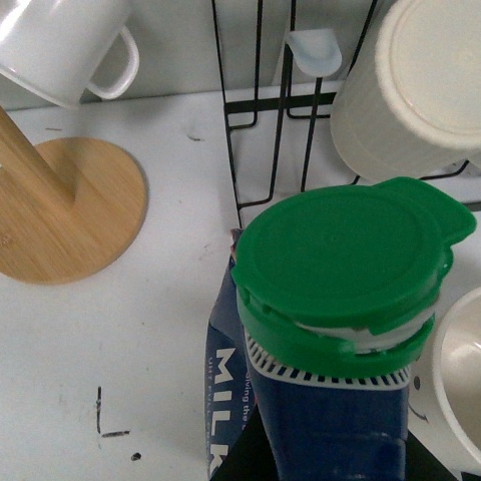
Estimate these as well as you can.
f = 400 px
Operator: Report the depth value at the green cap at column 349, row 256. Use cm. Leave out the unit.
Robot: 6.1
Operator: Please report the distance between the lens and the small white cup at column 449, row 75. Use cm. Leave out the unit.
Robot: 16.2
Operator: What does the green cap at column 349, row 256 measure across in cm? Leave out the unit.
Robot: 3.0
